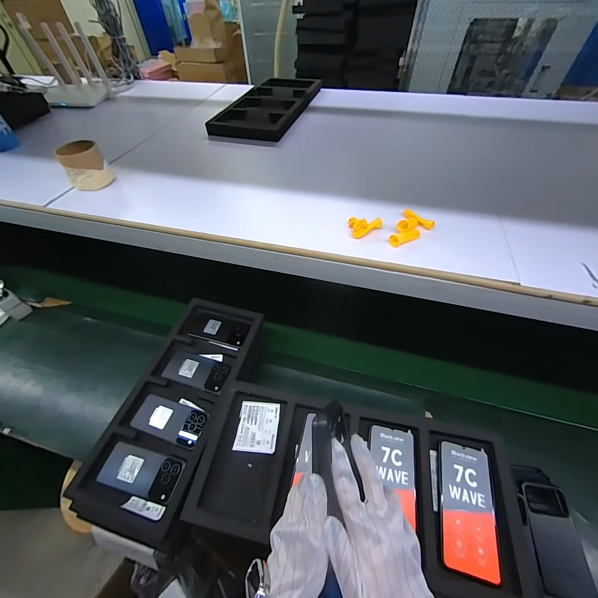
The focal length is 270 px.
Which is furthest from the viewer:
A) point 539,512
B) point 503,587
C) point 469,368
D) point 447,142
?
point 469,368

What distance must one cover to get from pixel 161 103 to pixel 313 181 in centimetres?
74.9

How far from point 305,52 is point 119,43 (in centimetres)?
109.9

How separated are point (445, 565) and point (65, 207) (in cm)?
93.3

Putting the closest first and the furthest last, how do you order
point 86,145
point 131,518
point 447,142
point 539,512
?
point 131,518 < point 539,512 < point 86,145 < point 447,142

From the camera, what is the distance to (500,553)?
1.248 feet

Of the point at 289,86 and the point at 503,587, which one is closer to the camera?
the point at 503,587

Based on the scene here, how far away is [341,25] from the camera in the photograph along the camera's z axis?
5.251ft

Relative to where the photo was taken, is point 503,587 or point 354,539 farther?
point 503,587

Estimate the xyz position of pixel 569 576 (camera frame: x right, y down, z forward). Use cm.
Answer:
(48.6, 49.9, 48.8)

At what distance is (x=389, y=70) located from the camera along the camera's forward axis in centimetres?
175.2

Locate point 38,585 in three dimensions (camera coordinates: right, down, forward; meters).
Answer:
(-1.020, 1.126, 1.065)

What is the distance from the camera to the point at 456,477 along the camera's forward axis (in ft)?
1.418

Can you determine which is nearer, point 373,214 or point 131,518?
point 131,518

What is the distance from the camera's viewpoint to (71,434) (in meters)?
0.702

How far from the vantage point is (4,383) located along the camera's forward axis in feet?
2.529

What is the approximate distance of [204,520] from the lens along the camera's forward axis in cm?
40.5

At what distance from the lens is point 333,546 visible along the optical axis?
0.811ft

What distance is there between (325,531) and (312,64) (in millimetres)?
2308

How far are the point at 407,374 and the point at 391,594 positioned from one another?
0.876 metres

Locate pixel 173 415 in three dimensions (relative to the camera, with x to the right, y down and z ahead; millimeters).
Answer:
(-281, 260, 607)

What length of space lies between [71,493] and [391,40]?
244.7cm

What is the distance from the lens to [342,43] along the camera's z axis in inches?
65.33
